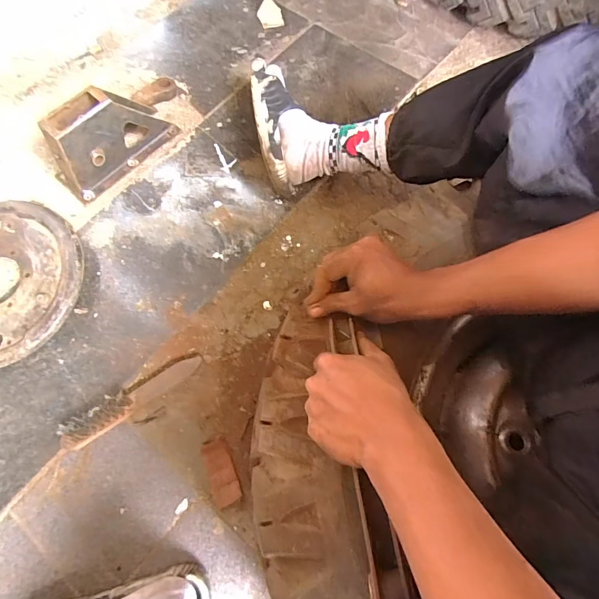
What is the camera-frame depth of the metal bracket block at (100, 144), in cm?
74.1
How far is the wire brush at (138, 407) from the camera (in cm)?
62.2
